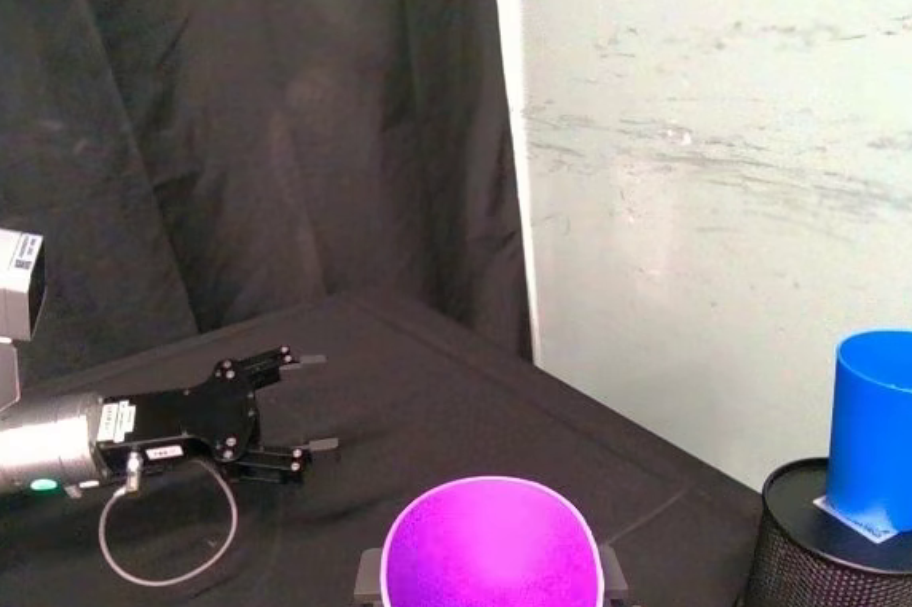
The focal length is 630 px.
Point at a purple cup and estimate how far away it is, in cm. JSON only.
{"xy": [491, 572], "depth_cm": 16.8}
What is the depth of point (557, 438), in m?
0.547
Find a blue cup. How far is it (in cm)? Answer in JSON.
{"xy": [892, 440], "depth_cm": 26.9}
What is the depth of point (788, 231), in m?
0.653
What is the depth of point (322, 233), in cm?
85.4
